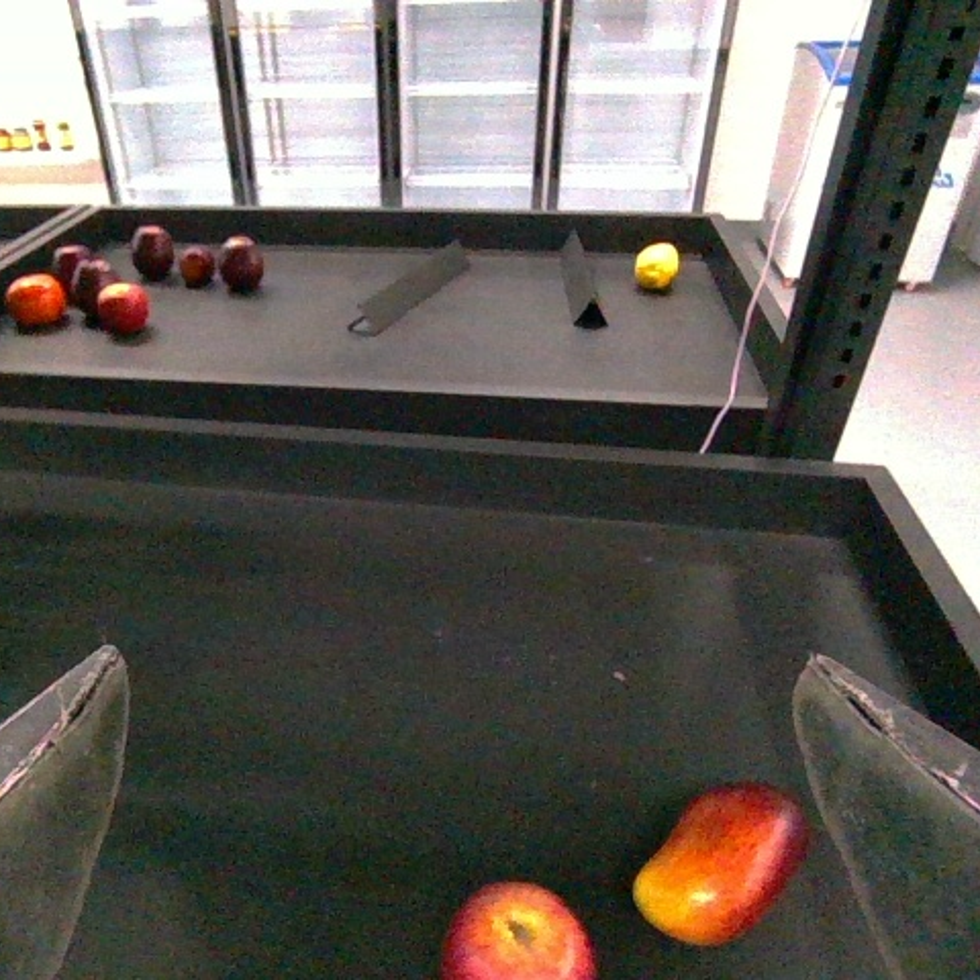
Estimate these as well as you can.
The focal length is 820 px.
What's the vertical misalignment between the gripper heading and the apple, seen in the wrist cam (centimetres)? Down: 32.3 cm.
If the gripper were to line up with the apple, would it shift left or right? Right.
